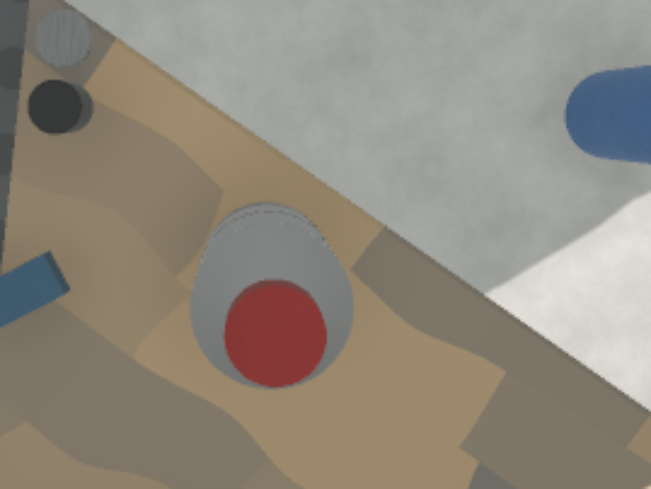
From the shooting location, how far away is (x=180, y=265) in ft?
1.50

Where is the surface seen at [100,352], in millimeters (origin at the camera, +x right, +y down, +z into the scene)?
(-98, 47, 459)

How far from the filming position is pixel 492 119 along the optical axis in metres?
1.10

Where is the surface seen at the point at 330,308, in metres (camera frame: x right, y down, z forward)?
(0.001, 0.020, 0.340)

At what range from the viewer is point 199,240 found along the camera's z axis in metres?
0.46

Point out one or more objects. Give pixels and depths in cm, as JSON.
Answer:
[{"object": "coin", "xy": [64, 37], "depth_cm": 43.9}, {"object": "cylinder", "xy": [59, 107], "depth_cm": 41.2}, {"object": "block", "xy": [20, 291], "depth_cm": 43.9}, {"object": "bottle", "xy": [269, 308], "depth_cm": 31.2}]

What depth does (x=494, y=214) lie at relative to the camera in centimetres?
111.5

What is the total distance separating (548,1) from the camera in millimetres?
1092

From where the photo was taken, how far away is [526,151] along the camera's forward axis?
1.11m

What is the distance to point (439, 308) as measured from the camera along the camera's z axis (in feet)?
1.53

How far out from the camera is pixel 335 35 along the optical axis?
108.1cm
